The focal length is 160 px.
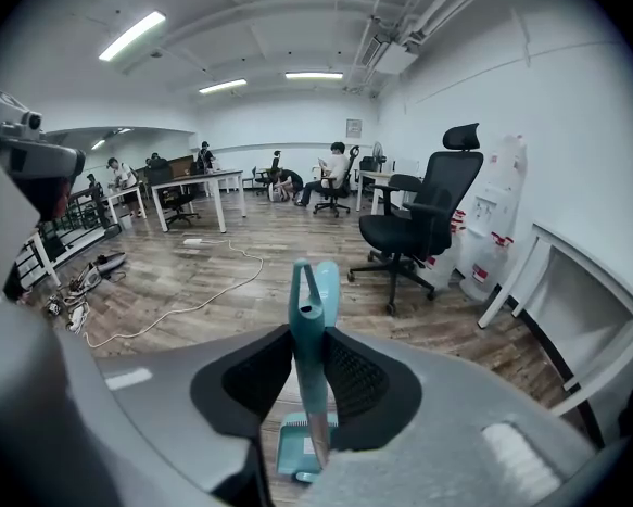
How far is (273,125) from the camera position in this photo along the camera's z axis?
151.25 inches

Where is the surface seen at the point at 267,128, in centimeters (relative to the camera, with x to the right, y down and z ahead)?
(-137.2, -359.8, 388.1)

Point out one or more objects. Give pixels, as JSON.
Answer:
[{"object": "broom", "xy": [306, 322]}]

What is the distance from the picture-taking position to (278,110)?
361.3 cm

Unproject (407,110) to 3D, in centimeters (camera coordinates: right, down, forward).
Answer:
(176.0, -267.6, 226.0)

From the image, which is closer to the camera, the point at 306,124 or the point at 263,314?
the point at 263,314

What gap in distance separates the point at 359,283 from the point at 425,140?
100.35 inches

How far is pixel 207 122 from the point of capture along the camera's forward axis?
360.4 cm

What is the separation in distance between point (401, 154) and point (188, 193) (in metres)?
4.08

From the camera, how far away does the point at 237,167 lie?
175.32 inches

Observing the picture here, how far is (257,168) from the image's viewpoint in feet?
14.74

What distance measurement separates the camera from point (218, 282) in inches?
45.00

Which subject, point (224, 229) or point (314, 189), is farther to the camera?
point (314, 189)

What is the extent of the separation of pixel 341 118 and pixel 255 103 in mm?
2502

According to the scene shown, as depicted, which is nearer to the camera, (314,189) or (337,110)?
(314,189)

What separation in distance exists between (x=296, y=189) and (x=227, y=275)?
2.89m

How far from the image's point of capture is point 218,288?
1.09 m

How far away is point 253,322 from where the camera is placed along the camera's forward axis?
2.870ft
